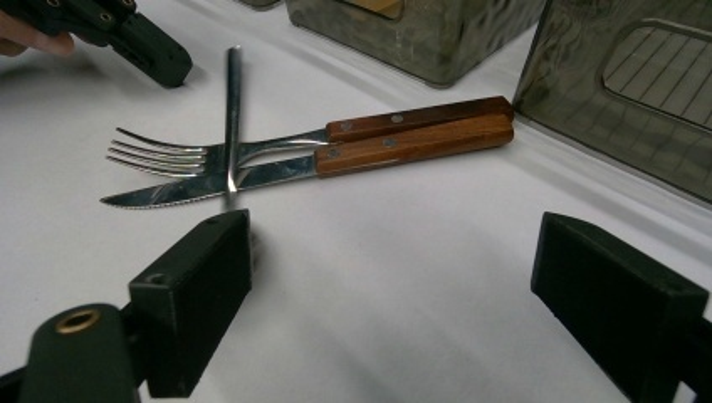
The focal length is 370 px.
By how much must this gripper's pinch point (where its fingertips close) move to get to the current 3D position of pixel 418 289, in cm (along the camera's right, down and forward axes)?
(1.5, 2.5, 2.6)

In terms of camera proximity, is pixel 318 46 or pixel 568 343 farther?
pixel 318 46

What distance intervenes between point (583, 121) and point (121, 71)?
0.288m

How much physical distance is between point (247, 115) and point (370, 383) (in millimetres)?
160

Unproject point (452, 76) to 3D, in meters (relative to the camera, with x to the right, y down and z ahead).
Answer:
(0.057, -0.074, 0.212)

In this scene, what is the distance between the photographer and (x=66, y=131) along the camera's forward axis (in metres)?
0.214

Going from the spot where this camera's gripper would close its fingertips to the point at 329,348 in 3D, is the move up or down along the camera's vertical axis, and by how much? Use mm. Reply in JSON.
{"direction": "down", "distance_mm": 42}

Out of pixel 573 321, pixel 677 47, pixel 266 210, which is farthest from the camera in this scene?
pixel 677 47

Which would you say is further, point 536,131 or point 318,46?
point 318,46

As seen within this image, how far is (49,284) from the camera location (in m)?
0.150

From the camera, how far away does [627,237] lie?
0.147 meters

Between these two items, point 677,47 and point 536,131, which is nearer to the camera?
point 536,131

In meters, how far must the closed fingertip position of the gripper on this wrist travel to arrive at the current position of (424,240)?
0.045

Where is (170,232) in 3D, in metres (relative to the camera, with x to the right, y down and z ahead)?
(-0.083, 0.013, 0.163)

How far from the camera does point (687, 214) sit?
0.152m

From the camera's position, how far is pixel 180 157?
0.628ft

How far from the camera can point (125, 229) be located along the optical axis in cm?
16.6

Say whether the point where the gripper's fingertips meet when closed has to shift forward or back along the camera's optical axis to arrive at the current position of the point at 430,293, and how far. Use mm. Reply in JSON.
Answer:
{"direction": "forward", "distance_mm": 25}

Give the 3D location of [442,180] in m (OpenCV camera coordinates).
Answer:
(0.041, -0.011, 0.171)

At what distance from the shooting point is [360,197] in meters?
0.168

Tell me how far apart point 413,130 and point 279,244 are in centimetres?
8.8

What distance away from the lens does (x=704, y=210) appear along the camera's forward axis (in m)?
0.153

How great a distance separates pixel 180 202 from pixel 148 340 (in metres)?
0.119

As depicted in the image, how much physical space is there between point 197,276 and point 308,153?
125 millimetres

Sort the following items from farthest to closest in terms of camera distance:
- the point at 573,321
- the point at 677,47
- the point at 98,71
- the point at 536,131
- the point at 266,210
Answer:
the point at 98,71
the point at 677,47
the point at 536,131
the point at 266,210
the point at 573,321

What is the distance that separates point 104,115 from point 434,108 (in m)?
0.198

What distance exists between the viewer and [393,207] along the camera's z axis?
6.44 inches
